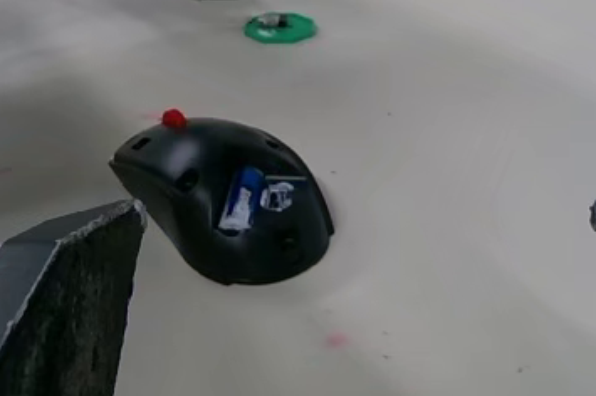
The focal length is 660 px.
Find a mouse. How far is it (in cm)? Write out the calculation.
Location: (235, 200)
Edge pixels: (172, 242), (287, 147)
Apparent span = sqrt((287 - 172)^2 + (242 - 147)^2) = 149 px
Physical span ≈ 6.0 cm
Distance = focal length * physical span / apparent span = 660 * 6.0 / 149 = 26.6 cm
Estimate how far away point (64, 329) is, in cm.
7.2
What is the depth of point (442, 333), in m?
0.212
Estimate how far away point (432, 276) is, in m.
0.235
